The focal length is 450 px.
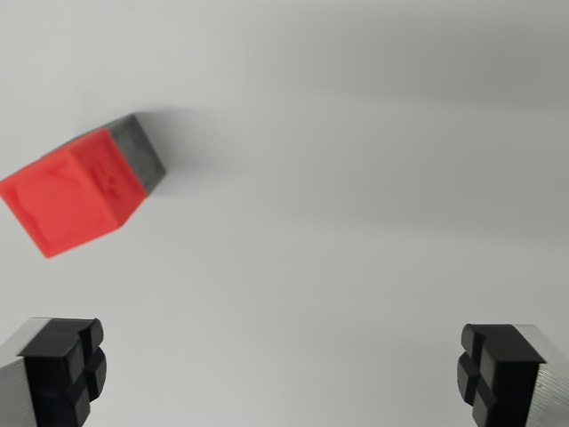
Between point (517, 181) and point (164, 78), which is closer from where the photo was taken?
point (164, 78)

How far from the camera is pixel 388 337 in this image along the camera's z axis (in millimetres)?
432

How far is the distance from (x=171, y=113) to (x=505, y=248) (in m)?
0.30

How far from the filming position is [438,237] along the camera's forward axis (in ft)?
1.28

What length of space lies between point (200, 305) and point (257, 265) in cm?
7.0

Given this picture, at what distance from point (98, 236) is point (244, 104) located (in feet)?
0.48

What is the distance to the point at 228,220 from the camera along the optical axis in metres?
0.39

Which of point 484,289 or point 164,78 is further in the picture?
point 484,289

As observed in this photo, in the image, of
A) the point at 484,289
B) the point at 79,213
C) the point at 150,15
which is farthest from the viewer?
the point at 484,289

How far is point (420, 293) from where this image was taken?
41.2 cm

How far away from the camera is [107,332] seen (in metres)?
0.44

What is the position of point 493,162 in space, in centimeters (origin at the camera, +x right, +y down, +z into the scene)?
(16.2, -4.2, 36.1)

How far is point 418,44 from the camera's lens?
0.33 meters

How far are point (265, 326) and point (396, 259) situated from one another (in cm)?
13.9

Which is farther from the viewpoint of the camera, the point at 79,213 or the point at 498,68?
the point at 498,68

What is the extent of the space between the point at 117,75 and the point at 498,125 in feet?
0.96

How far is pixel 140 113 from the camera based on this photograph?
0.35m

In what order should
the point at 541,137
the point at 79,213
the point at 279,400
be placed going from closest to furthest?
the point at 79,213 < the point at 541,137 < the point at 279,400

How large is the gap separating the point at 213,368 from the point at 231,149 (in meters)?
0.23

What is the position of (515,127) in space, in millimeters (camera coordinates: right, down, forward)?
(173, -67, 350)

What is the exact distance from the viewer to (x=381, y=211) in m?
0.38

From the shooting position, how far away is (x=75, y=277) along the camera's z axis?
0.42m

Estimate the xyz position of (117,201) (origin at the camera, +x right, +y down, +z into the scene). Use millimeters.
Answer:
(-108, -8, 282)
